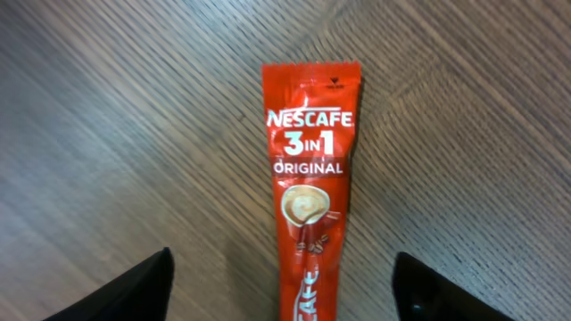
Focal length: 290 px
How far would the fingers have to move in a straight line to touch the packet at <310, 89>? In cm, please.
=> It measures 6.1 centimeters.
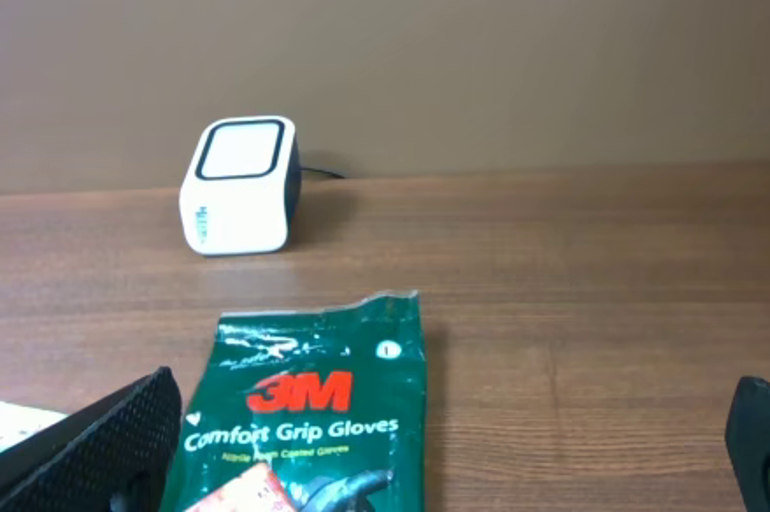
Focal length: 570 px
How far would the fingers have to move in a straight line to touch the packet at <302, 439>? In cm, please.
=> It measures 23.1 centimeters.
